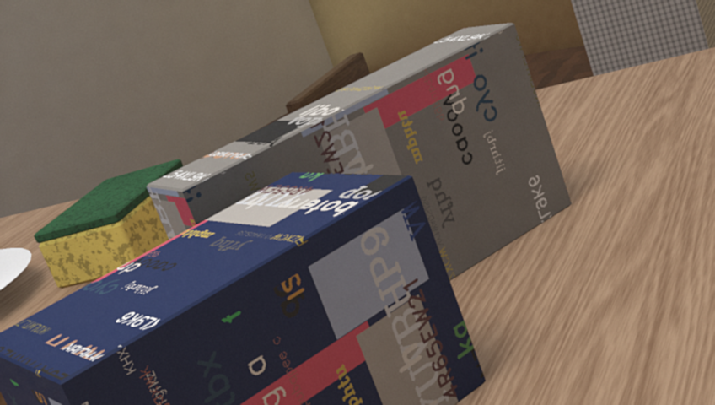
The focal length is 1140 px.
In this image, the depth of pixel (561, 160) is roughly 576 millimeters.
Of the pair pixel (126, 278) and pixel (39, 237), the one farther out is pixel (39, 237).
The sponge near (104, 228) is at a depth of 656 millimeters.
